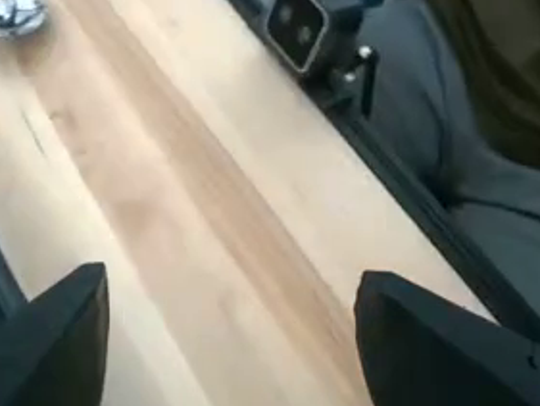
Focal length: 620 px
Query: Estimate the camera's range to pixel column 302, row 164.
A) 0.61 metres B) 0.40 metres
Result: B
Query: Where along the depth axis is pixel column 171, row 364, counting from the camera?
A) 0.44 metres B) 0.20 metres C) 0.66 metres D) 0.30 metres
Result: D
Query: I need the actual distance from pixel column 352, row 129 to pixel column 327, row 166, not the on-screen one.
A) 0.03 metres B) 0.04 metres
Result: A
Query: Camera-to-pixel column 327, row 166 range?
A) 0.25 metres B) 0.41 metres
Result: B
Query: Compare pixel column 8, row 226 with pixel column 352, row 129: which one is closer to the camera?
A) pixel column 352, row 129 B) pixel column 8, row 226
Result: B
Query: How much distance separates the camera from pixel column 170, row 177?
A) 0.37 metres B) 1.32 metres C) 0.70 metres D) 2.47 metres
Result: A
